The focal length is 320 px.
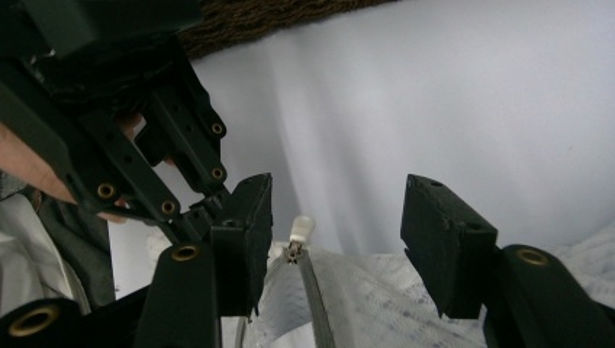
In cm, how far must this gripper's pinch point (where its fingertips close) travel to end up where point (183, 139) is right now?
7.0

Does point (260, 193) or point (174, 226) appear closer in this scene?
point (260, 193)

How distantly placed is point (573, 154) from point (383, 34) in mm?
147

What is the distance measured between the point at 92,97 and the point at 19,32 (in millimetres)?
26

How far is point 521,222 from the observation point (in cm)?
18.4

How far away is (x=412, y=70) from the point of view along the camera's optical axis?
0.222 m

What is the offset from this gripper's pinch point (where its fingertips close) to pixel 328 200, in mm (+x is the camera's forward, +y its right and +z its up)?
(89, 5, -11)

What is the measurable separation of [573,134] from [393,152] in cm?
11.1

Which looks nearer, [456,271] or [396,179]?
[456,271]

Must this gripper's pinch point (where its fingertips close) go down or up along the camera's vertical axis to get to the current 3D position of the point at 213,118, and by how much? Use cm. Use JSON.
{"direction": "up", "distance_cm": 3.3}

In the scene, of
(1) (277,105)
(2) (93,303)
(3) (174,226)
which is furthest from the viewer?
(2) (93,303)

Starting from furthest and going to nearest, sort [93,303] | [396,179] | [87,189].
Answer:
[93,303] > [396,179] > [87,189]

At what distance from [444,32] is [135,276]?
27.0 cm

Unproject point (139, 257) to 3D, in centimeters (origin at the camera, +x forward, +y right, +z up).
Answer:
(20.5, -10.9, -5.4)

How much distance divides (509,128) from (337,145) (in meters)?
0.111

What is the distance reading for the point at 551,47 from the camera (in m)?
0.215

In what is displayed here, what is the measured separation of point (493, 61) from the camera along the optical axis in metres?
0.217

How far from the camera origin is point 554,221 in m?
0.182

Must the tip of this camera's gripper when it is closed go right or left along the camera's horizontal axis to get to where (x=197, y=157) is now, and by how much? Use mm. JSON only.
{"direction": "left", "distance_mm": 57}

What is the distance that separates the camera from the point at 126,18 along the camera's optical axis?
8.9cm

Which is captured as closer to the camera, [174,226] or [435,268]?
[435,268]

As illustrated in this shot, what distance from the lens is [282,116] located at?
0.730ft

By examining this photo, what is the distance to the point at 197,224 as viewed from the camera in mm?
132

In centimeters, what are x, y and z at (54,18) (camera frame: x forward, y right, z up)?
(8.7, -7.0, 4.4)

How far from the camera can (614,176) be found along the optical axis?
185mm

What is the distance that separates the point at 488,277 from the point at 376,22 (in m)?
0.217

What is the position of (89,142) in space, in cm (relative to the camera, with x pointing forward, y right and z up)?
(11.0, -7.6, 1.1)
